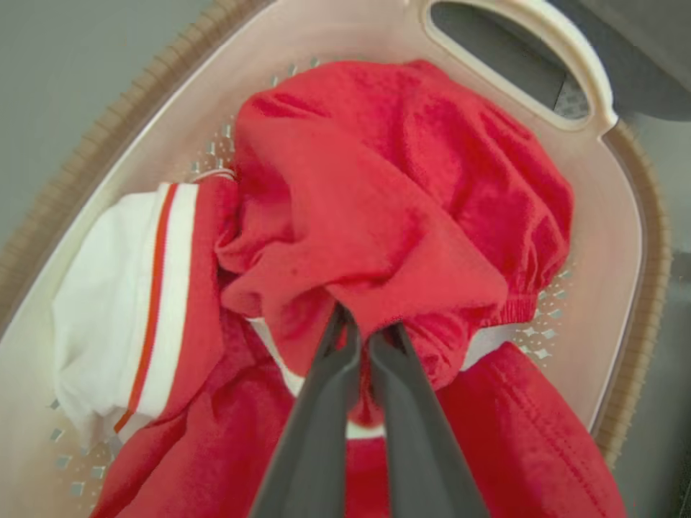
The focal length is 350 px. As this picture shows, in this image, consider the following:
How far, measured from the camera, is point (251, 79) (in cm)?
19.2

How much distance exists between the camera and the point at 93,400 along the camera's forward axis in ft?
0.478

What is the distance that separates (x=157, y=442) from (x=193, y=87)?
152 millimetres

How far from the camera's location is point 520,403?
0.133m

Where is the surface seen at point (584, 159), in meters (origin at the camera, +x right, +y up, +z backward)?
(0.130, 0.055, -0.186)

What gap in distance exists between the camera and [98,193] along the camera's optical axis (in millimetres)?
140

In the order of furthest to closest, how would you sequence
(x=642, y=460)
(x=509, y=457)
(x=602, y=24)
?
(x=642, y=460) → (x=602, y=24) → (x=509, y=457)

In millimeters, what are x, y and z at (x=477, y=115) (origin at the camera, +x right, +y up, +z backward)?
(67, 73, -178)

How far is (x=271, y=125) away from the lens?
0.155 meters

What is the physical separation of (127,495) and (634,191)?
264 millimetres

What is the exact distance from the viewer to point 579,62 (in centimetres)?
15.6

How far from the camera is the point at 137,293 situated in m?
0.140

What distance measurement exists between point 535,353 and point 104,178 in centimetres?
22.9

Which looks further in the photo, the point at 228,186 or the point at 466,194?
the point at 466,194

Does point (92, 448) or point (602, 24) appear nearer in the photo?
point (92, 448)

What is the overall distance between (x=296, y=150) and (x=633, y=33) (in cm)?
27.5

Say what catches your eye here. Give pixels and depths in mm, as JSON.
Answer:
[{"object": "red clothing", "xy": [393, 216], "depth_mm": 130}]

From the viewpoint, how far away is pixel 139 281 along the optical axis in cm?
13.9
